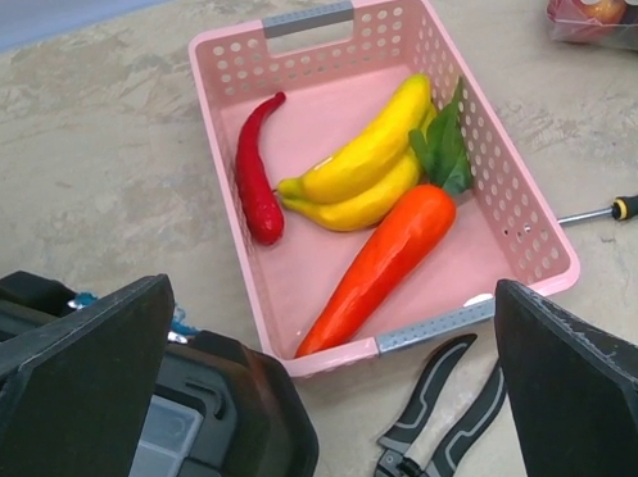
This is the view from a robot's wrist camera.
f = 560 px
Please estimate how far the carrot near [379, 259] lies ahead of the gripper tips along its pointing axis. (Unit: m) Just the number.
0.157

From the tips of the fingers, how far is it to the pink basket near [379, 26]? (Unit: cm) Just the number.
39.9

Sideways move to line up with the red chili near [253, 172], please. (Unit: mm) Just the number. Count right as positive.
-80

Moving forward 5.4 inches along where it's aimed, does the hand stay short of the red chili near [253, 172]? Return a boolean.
true

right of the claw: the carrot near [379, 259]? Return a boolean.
true

